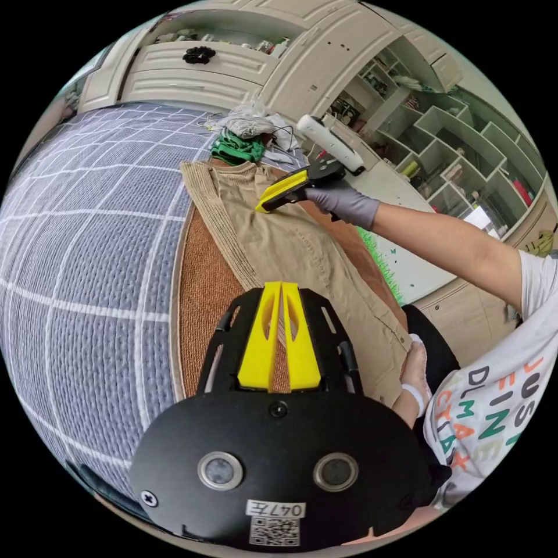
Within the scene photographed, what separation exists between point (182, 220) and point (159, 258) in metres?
0.138

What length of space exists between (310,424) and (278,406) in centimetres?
1.3

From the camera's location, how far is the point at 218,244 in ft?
1.247

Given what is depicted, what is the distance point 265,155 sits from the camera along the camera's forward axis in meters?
0.855

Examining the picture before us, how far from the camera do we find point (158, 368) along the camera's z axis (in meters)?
0.199

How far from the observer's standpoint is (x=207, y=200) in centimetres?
43.3

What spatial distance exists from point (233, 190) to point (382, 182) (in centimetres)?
243.3

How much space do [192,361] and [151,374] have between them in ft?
0.246

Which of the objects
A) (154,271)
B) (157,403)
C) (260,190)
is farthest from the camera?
(260,190)

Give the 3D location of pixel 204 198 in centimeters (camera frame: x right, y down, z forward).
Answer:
(-23.3, -26.6, 43.3)

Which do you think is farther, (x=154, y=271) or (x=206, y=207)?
(x=206, y=207)

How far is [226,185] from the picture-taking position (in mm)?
506

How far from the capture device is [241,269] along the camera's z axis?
361 mm

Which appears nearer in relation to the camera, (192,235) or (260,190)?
(192,235)

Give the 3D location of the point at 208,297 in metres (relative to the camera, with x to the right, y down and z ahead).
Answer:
(-0.142, 0.026, 0.307)

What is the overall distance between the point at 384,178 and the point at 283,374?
9.026 feet

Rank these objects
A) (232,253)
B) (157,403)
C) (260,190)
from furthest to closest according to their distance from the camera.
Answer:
(260,190) → (232,253) → (157,403)

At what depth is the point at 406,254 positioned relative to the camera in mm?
1619

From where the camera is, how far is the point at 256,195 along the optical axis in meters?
0.543

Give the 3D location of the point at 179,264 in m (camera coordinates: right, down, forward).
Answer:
(-0.215, -0.044, 0.307)

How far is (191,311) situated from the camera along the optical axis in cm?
27.7

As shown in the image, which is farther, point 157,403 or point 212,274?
point 212,274

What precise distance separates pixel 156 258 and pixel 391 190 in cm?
264.6
